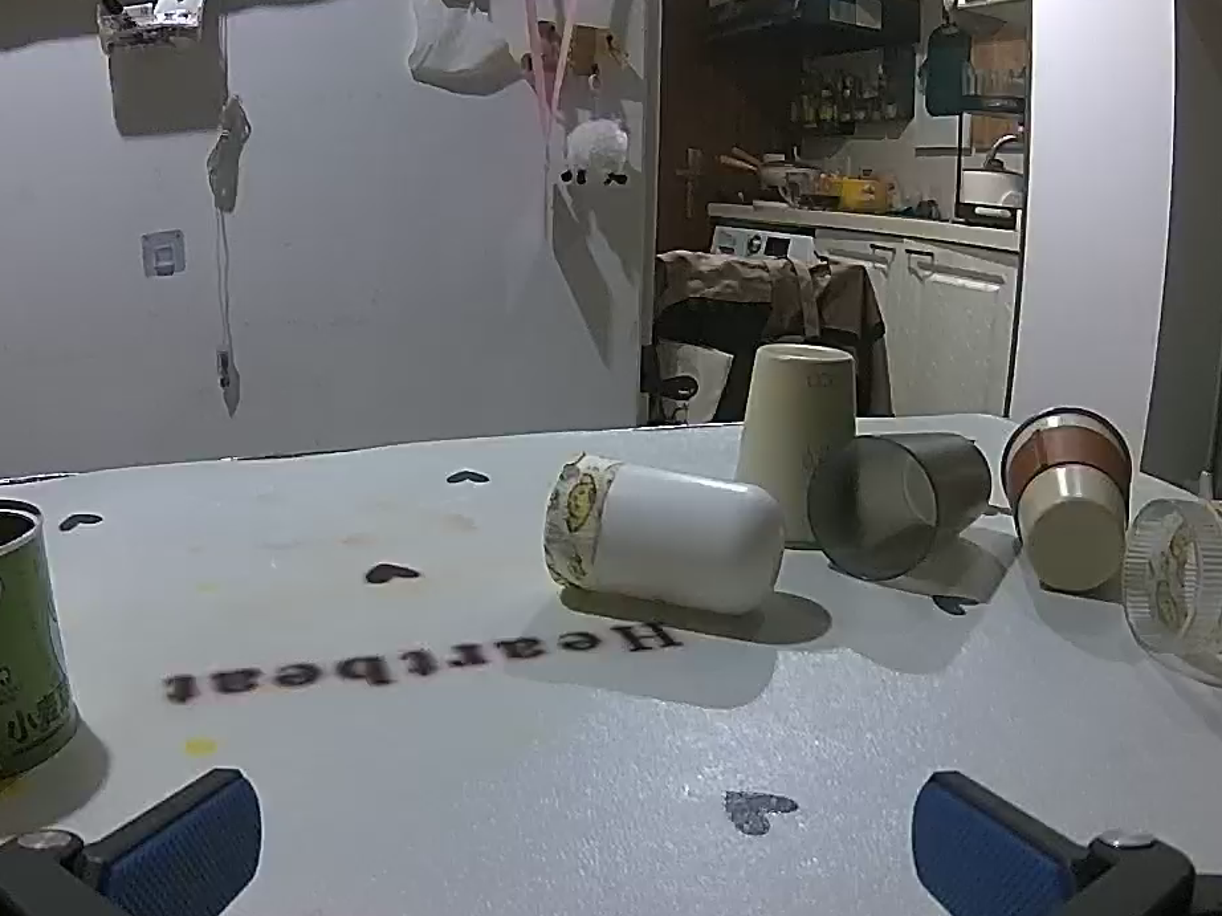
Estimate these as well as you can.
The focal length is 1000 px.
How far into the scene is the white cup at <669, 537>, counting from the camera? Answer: About 425 mm
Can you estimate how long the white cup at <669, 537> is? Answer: About 106 mm
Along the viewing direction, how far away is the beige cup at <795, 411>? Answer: About 517 mm
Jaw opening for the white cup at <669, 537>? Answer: About 58 mm
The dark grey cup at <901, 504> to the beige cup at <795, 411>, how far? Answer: About 77 mm
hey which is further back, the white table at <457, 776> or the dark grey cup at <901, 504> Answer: The dark grey cup
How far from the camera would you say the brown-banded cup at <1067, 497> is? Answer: About 457 mm
